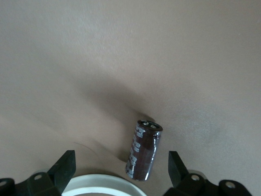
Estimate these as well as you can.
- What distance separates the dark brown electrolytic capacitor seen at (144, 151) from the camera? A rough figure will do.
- 167 millimeters
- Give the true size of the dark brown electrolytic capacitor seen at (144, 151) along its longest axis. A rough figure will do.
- 66 millimeters
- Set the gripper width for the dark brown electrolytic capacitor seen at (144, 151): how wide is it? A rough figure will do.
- 27 millimeters
